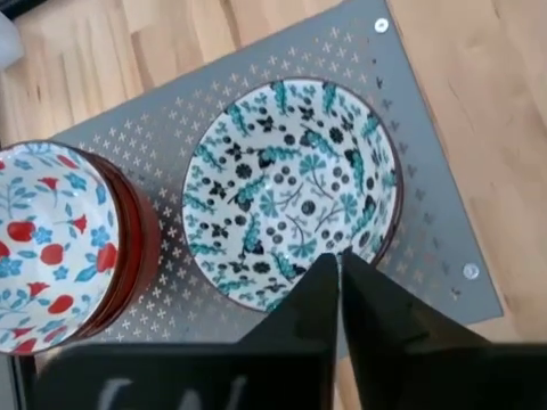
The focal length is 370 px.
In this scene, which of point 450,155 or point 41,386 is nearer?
point 41,386

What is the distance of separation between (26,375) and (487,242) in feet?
1.92

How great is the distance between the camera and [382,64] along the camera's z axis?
0.24 m

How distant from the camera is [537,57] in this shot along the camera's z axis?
346 millimetres

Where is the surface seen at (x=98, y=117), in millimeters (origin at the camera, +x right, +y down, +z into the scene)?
(-143, -72, 317)

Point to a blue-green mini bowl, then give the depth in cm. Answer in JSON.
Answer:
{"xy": [293, 187], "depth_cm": 23.0}

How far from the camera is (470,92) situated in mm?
364

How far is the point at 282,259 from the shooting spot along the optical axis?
0.22 metres

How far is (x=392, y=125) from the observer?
23.5cm

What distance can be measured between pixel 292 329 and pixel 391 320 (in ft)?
0.06

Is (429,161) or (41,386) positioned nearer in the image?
(41,386)

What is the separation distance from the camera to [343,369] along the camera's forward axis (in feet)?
1.23

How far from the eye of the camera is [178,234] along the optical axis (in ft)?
0.92

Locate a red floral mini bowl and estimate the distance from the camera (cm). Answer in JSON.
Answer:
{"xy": [25, 246], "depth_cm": 26.3}

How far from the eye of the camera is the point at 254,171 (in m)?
0.23

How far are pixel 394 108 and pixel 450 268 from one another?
0.11 meters

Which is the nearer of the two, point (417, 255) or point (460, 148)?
point (417, 255)

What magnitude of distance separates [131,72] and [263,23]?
19.1 centimetres

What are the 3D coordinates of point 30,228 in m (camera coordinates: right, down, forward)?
(-0.164, 0.016, 0.264)
